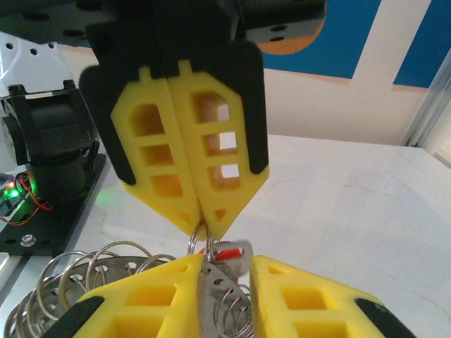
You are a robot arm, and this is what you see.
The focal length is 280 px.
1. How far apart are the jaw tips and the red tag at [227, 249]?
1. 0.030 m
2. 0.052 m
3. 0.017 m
3
